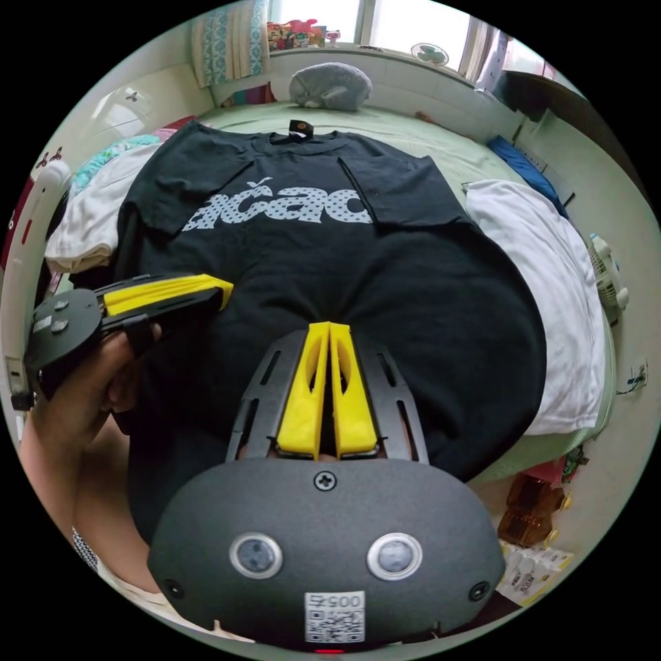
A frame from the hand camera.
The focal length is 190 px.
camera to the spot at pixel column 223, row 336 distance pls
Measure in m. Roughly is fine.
I'd say 0.17 m.
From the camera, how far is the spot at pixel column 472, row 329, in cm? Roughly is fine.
The spot at pixel column 472, row 329 sits about 16 cm away.
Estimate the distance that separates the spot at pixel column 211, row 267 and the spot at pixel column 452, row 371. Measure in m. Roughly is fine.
approx 0.28 m
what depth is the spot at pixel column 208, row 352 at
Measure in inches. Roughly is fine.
I'd say 6 in.
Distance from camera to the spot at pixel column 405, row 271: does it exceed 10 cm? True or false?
True
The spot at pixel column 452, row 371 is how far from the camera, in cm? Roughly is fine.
It's 15 cm away.
